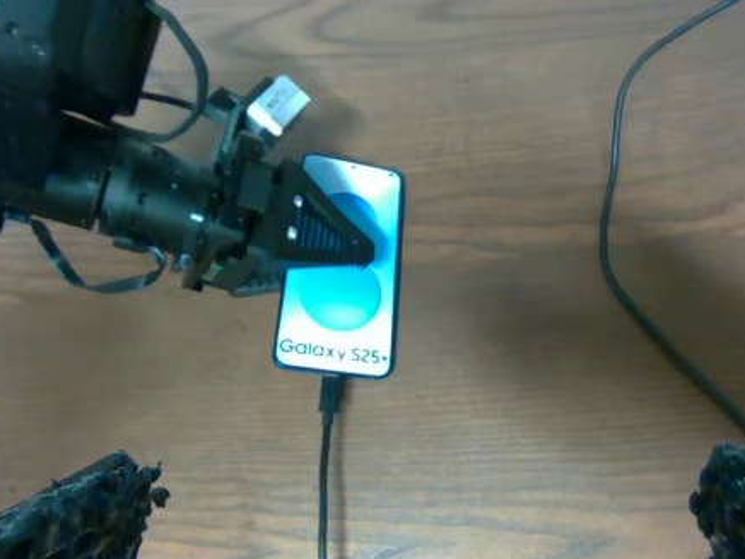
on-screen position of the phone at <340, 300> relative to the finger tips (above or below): above
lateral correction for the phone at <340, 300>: 1.9 in left
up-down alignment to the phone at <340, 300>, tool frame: 3.1 in down
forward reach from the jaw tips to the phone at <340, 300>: 10.5 in
